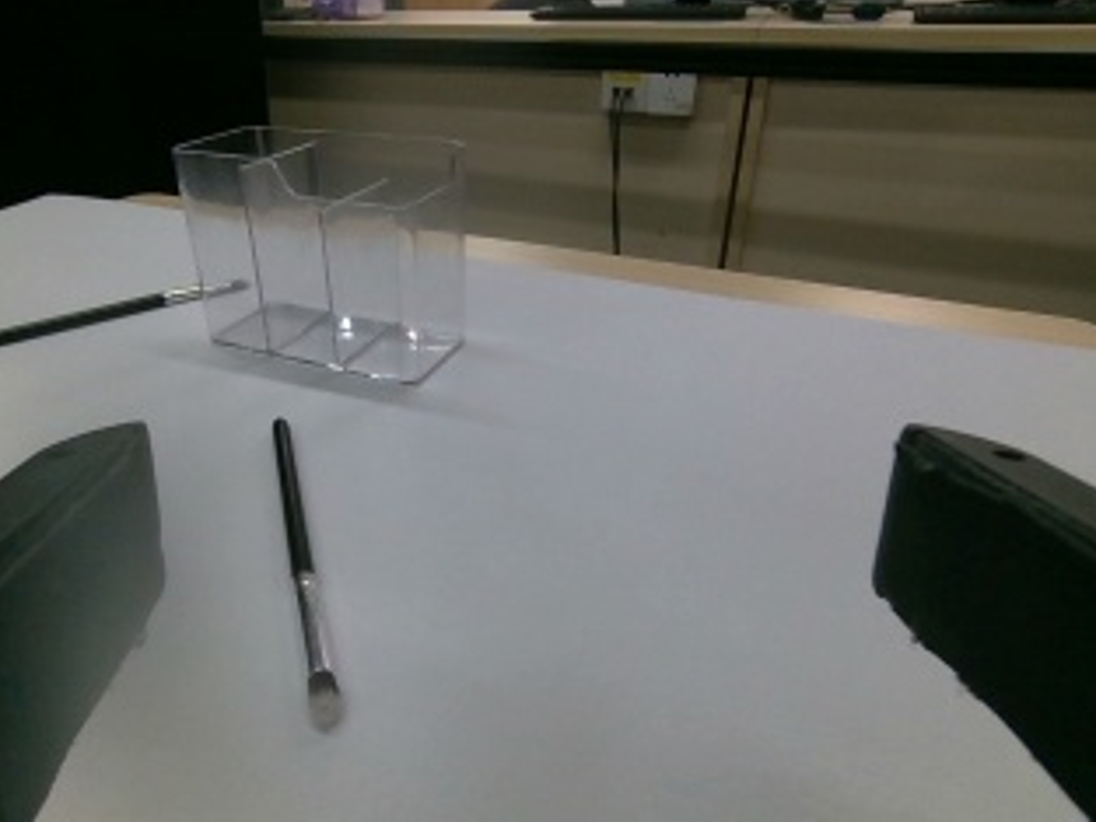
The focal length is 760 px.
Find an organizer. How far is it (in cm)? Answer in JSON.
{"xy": [323, 208], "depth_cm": 32.6}
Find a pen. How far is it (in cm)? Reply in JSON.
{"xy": [323, 697], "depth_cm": 20.1}
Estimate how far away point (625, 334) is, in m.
0.396
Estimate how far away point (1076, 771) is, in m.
0.068
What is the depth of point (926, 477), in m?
0.084
